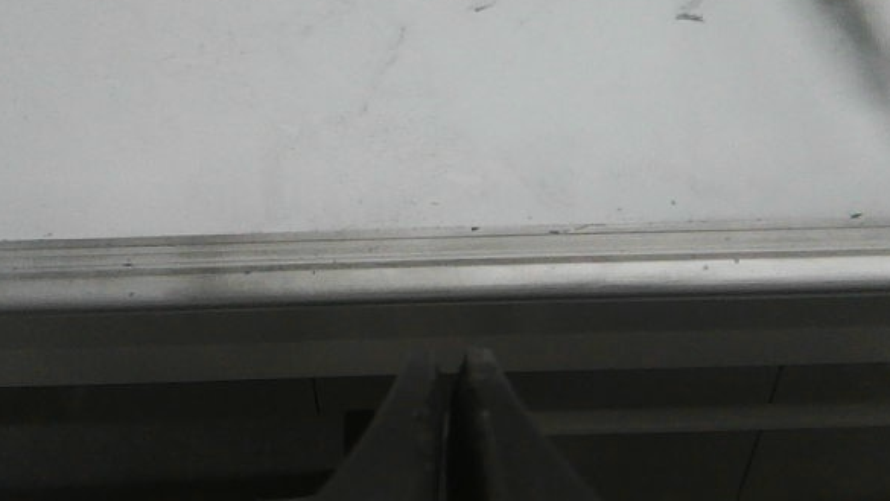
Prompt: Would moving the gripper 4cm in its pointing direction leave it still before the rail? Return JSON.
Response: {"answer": true}

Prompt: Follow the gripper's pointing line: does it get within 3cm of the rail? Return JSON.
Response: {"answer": true}

